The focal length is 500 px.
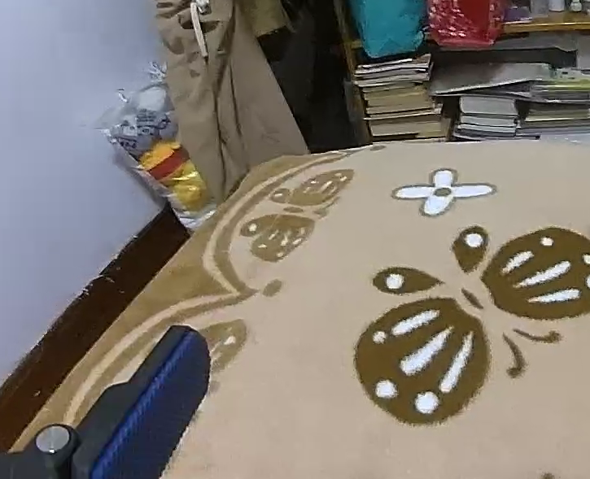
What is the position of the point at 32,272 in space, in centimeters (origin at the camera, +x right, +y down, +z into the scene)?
(-68.4, 9.9, 116.9)

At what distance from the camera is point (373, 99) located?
1277mm

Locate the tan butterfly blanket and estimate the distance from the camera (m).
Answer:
(344,469), 0.329 m

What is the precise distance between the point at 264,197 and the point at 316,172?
0.084m

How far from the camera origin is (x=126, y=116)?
128.2 cm

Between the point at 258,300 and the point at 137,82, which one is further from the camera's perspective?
the point at 137,82

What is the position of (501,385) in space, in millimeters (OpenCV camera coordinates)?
(149, 113, 344)

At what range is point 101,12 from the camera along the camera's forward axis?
1245 millimetres

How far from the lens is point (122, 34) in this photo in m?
1.313

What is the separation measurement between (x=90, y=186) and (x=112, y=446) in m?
1.341

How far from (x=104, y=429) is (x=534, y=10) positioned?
51.39 inches

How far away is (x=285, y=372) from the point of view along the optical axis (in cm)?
41.8

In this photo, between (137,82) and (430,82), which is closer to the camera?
(430,82)

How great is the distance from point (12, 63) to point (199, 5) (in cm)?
50.4

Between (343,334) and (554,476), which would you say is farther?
(343,334)

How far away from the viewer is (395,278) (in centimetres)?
46.6

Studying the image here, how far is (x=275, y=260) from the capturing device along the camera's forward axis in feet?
1.846

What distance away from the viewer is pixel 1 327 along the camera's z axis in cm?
109.0
